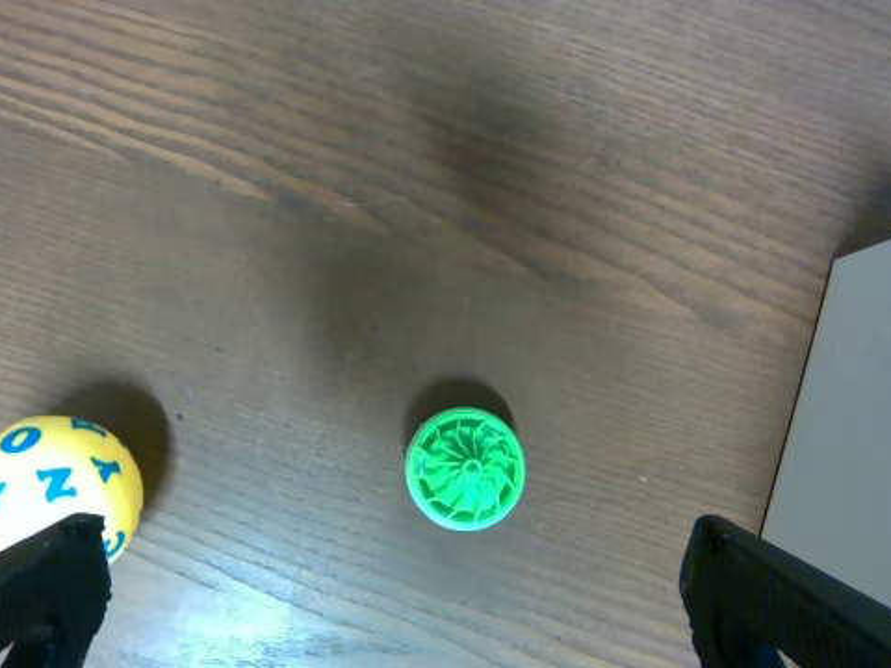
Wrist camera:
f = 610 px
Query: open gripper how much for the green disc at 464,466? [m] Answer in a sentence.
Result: Side to side, the width of the green disc at 464,466 is about 0.051 m.
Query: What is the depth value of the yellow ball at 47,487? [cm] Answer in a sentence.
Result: The yellow ball at 47,487 lies at roughly 21.2 cm from the camera.
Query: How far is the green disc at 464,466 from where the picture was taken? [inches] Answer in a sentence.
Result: Measured from the camera, the green disc at 464,466 is 10.0 in away.
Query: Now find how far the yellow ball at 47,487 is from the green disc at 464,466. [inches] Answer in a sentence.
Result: Measured point to point, the green disc at 464,466 and the yellow ball at 47,487 are 6.3 in apart.
